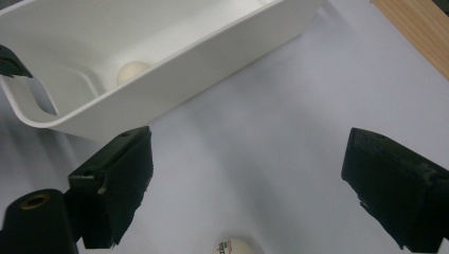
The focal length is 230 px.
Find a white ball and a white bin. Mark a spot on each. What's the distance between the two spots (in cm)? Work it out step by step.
White ball: pixel (132, 68), depth: about 21.4 cm
White bin: pixel (151, 29), depth: about 25.1 cm
Difference across the image: about 5.3 cm
Depth difference = 25.1 - 21.4 = 3.7 cm
Distance = sqrt(difference across the image^2 + depth difference^2) = sqrt(5.3^2 + 3.7^2) = 6.5 cm
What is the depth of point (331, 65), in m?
0.26
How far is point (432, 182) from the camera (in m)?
0.06
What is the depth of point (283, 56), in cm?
26.5
